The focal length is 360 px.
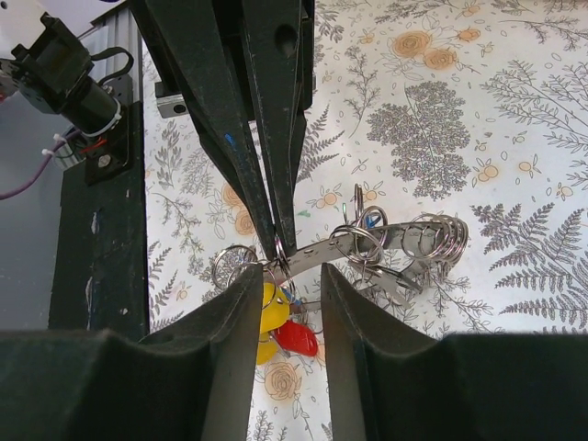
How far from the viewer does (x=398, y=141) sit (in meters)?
0.33

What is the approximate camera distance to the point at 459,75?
1.114 ft

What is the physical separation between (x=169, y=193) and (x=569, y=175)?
0.37m

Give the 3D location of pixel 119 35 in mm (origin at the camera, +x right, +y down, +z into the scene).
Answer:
(-312, -338, 638)

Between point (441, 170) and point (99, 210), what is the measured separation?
1.260 feet

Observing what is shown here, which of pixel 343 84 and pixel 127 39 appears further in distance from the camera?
pixel 127 39

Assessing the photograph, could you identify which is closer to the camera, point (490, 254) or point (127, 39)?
point (490, 254)

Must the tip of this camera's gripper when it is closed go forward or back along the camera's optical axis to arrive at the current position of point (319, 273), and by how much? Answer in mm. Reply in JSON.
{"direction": "forward", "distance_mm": 149}

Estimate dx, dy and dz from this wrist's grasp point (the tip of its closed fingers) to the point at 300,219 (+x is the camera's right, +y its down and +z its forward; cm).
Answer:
(0.7, -2.4, 17.9)

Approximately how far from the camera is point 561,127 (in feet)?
0.93

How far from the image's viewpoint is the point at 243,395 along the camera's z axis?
0.299ft

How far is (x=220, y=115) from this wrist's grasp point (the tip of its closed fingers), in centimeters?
6.7

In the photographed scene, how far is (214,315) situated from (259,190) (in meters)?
0.06

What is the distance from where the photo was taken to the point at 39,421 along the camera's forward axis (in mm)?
29

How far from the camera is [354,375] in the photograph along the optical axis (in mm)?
62

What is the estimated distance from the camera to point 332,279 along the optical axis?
0.393 ft

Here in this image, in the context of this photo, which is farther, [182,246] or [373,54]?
[373,54]

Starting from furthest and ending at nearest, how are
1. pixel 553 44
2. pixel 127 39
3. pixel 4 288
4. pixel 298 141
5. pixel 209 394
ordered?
pixel 127 39
pixel 4 288
pixel 553 44
pixel 298 141
pixel 209 394

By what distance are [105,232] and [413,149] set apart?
13.62 inches

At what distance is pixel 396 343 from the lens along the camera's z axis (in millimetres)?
70

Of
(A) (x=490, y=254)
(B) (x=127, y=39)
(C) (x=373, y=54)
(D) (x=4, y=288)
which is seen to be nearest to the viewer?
(A) (x=490, y=254)

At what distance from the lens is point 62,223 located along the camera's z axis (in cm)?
44.6

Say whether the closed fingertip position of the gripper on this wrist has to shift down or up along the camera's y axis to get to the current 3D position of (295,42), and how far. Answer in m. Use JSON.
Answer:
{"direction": "up", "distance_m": 0.082}

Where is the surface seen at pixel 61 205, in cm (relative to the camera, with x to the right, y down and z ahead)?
(-30.4, -2.5, 46.6)

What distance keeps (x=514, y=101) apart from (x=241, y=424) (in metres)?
0.34

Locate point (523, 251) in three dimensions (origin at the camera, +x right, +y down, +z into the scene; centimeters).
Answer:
(16.2, 1.9, 25.3)

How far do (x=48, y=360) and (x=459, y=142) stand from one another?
1.088 ft
